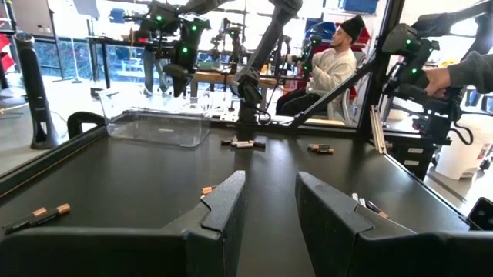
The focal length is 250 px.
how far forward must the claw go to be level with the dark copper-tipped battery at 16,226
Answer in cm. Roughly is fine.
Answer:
roughly 17 centimeters
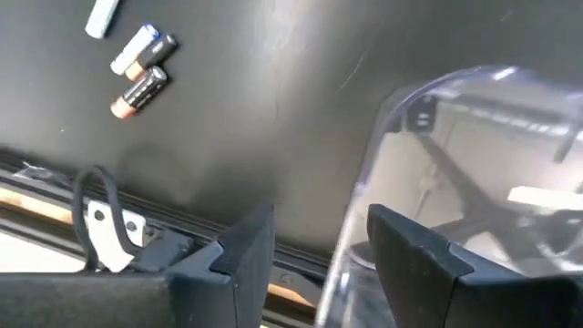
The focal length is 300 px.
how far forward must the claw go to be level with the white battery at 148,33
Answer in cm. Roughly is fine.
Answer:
roughly 13 centimeters
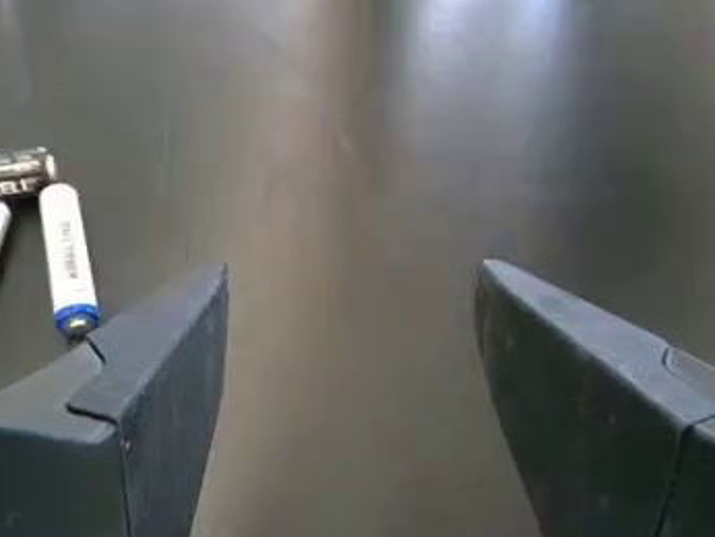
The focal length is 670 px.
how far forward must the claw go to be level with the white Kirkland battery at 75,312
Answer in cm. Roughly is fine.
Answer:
roughly 5 centimeters
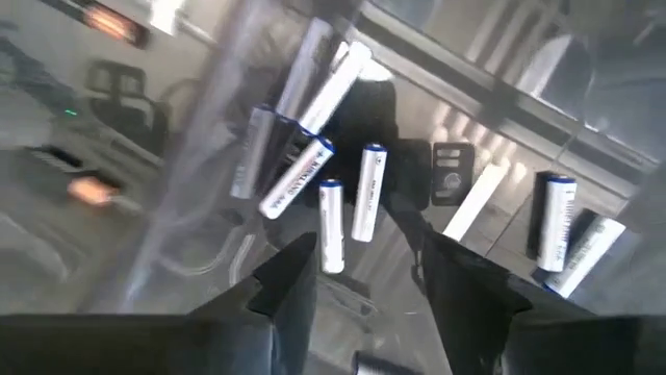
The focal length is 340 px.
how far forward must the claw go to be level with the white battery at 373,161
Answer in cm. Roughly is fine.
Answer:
roughly 5 centimeters
